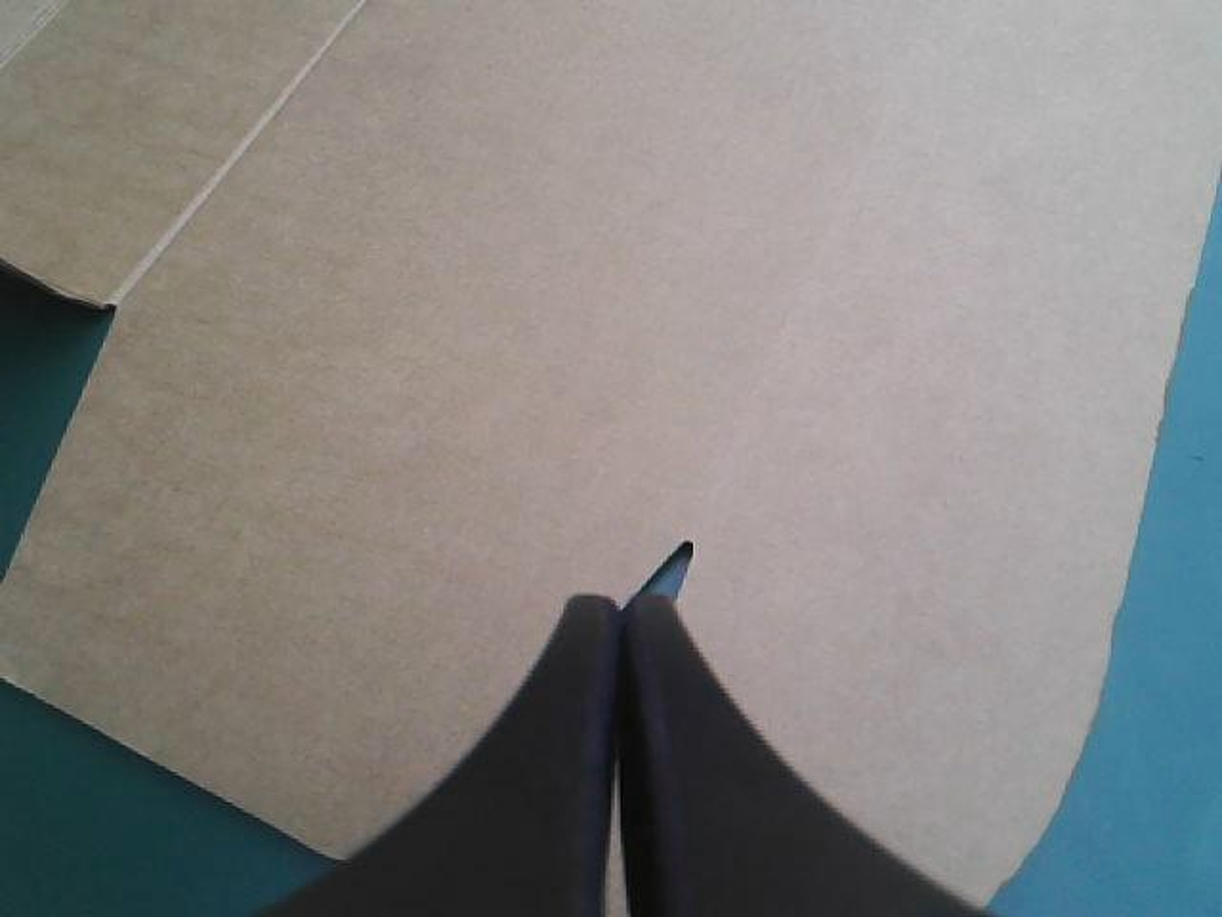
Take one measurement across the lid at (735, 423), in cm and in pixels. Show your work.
Physical span: about 27.9 cm
Edges: (96, 374), (1148, 455)
Span in pixels = sqrt((1148 - 96)^2 + (455 - 374)^2) = 1055 px
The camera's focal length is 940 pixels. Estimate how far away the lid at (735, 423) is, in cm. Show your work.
Distance = focal length * physical span / span in pixels = 940 * 27.9 / 1055 = 24.9 cm
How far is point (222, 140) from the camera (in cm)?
29.8
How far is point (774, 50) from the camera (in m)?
0.310
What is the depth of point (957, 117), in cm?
29.6
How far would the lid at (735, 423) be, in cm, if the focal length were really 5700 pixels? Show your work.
Distance = focal length * physical span / span in pixels = 5700 * 27.9 / 1055 = 150.7 cm
